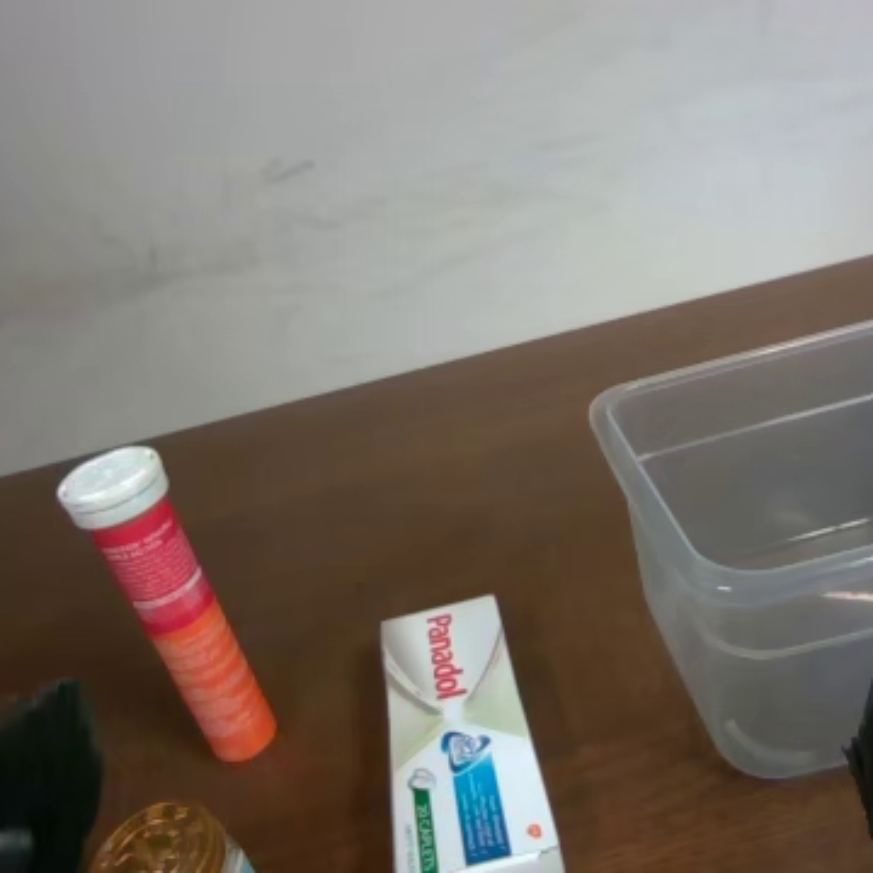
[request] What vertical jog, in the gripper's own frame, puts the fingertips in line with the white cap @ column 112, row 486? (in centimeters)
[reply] 5.3 centimeters down
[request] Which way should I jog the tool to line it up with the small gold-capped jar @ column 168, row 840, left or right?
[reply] Left
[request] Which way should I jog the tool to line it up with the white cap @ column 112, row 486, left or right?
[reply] Left
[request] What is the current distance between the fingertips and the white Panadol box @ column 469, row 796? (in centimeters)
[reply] 18.1 centimeters
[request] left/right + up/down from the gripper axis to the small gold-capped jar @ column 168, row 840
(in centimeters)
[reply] 9.3 centimeters to the left and 13.7 centimeters down
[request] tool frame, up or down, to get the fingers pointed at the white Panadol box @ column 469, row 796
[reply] Down
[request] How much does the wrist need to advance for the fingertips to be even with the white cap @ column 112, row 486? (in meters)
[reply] 0.150 meters
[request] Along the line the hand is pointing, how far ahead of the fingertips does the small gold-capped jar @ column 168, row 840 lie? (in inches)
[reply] 3.3 inches
